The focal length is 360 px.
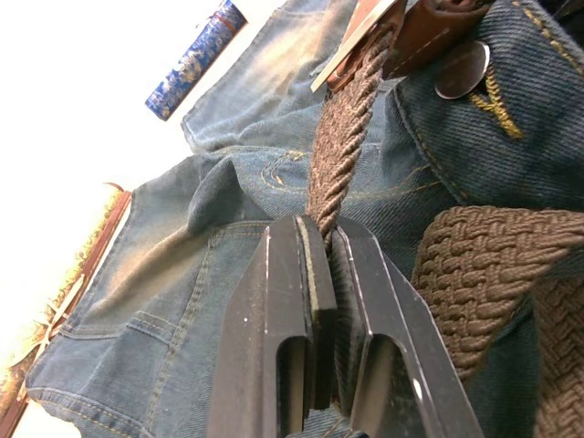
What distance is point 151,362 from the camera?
9.95 inches

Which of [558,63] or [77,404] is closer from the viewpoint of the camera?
[558,63]

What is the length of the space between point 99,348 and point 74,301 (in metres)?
0.13

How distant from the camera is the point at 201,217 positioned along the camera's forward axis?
281 mm

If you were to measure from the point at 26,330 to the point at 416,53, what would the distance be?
0.48m

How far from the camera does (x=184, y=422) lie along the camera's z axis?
0.21 meters

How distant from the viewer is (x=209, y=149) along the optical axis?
357 mm

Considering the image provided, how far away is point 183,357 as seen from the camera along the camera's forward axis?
0.776 feet

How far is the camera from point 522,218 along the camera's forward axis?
8.3cm

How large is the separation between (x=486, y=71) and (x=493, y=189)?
0.108 feet

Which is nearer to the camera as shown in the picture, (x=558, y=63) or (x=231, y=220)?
(x=558, y=63)

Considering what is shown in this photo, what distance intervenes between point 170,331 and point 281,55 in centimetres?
30.1

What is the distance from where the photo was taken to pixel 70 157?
519 millimetres

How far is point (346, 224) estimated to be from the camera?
0.08 meters

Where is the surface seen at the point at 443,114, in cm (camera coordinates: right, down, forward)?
(4.7, -3.2, 11.0)

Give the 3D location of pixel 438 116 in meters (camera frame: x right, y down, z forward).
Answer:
(0.046, -0.032, 0.111)

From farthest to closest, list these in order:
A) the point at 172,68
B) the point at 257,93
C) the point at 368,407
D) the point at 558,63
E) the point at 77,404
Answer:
the point at 172,68 → the point at 257,93 → the point at 77,404 → the point at 558,63 → the point at 368,407

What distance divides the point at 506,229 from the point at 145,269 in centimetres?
30.5

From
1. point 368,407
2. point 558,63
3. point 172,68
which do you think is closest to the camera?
point 368,407

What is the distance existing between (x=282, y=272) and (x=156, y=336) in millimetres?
236

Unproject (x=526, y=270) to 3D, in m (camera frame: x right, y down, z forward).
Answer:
(0.050, 0.011, 0.075)

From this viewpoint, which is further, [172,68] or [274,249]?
[172,68]

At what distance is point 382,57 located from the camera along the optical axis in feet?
0.29
